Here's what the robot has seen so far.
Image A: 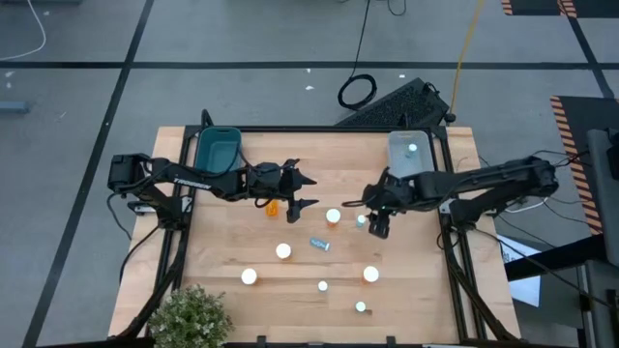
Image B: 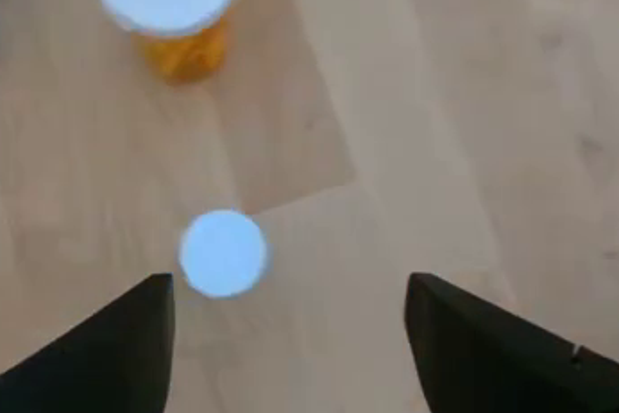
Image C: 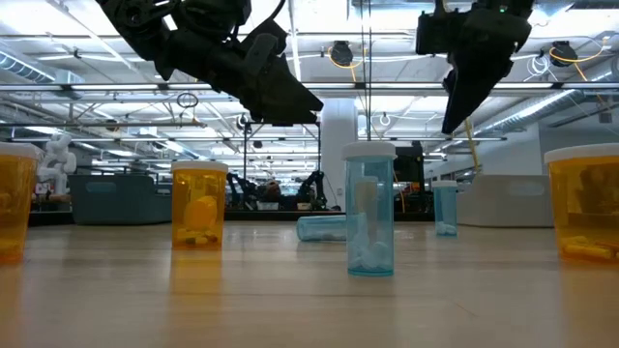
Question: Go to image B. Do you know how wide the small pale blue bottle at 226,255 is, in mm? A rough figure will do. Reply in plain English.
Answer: Probably around 26mm.

